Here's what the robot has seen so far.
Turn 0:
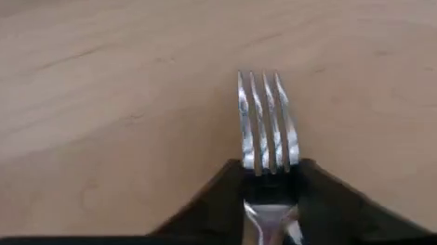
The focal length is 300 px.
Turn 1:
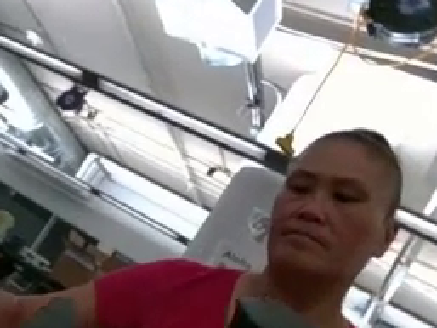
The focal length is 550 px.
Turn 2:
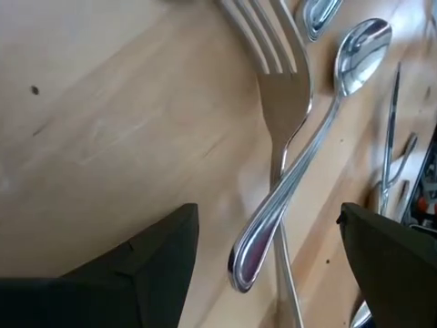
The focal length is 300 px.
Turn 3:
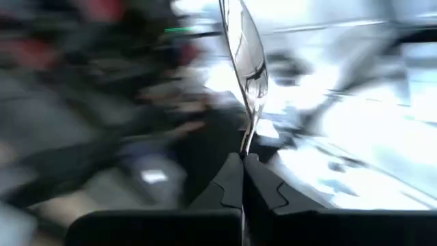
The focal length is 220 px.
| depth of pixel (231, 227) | 1.4 inches. |
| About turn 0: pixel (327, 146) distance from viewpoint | 3.7 inches. |
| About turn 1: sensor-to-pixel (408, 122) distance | 116.9 inches. |
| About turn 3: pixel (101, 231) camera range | 1.4 inches. |
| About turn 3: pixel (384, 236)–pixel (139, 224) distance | 1.6 inches. |
